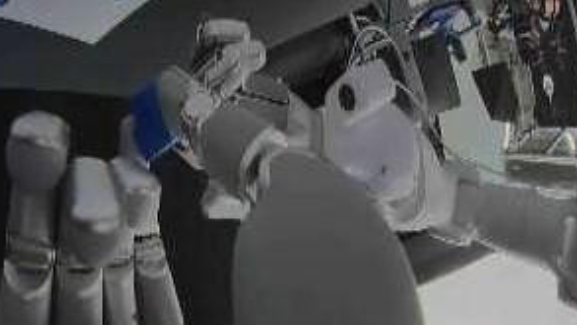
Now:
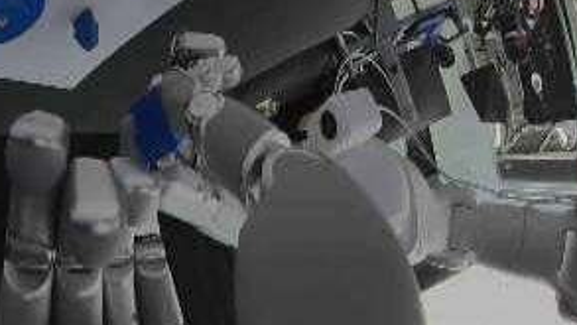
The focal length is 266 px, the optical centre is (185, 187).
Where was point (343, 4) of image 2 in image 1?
out of view
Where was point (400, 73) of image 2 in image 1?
[412, 61]
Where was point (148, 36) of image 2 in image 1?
out of view
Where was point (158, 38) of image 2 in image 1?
out of view
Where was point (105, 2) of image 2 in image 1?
out of view
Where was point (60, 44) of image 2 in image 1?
out of view
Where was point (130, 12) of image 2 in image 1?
out of view
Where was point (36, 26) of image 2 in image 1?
out of view
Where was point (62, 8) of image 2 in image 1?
out of view
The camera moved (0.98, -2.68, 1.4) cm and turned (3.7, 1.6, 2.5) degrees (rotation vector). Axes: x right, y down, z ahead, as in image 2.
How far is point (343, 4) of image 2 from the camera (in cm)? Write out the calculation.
In image 1: out of view, so can't triangulate
Estimated depth ≈ 38.1 cm
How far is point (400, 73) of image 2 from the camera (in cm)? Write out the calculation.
In image 1: (412, 61)
Lens distortion: too large to triangulate
Estimated depth ≈ 88.4 cm
